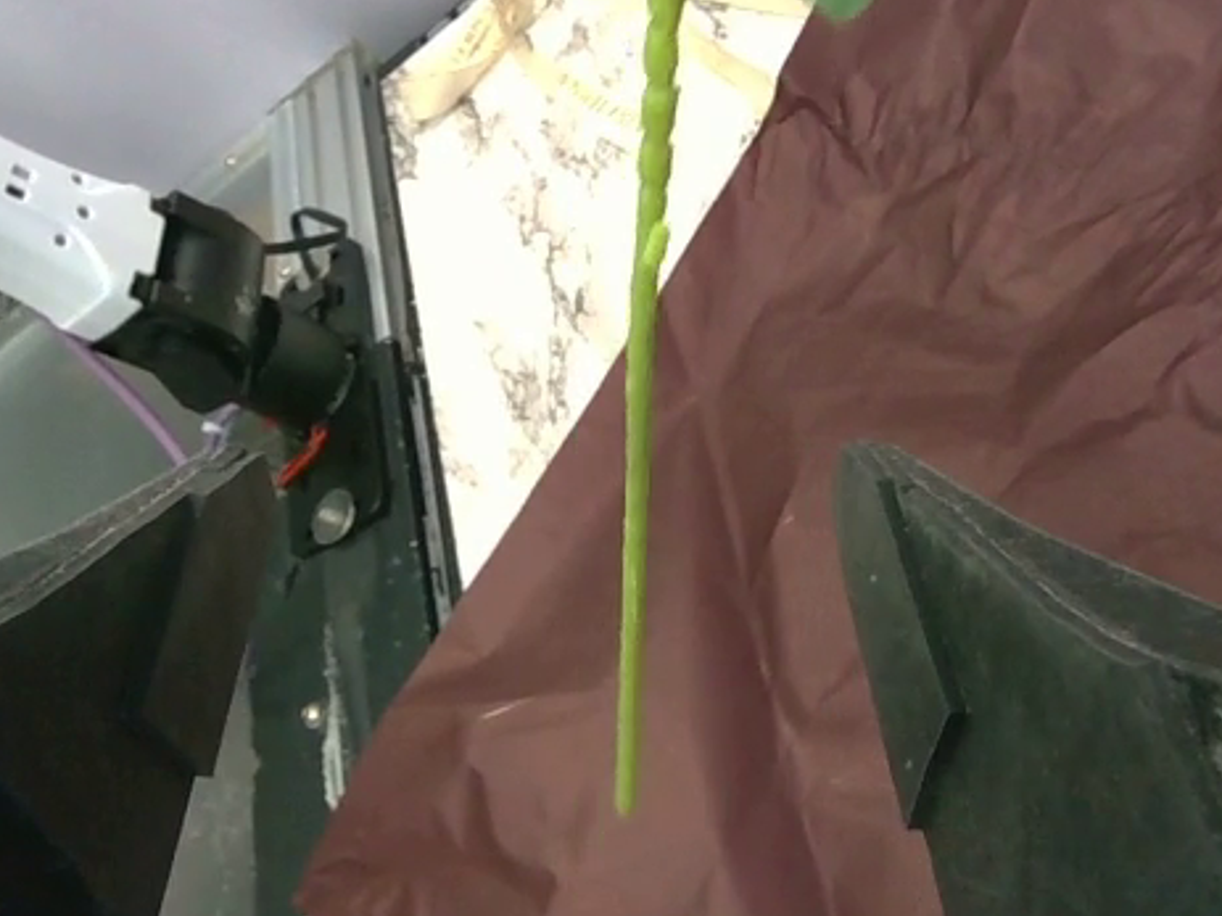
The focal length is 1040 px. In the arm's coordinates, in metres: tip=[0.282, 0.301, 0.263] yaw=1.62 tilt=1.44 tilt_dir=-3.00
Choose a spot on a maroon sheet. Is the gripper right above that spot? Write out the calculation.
Maroon sheet: at (1067, 228)
Where the gripper would land: (1010, 731)
Offset right in the picture ≈ 0.057 m
Offset up in the picture ≈ 0.169 m
Picture right, in the arm's axes = (cos(yaw), sin(yaw)) = (cos(1.62), sin(1.62)) = (-0.049, 0.999)
Picture up, in the arm's axes = (-sin(yaw), cos(yaw)) = (-0.999, -0.049)
Move = offset right × picture right + offset up × picture up = 0.057 × (-0.049, 0.999) + 0.169 × (-0.999, -0.049) = (-0.172, 0.049) m
Goal = tip + move = (0.282, 0.301) + (-0.172, 0.049) = (0.110, 0.350) m
Length of the move = √((-0.172)² + 0.049²) = 0.179 m
Lined up (within 0.02 m)? 0.179 ≥ 0.02, so no
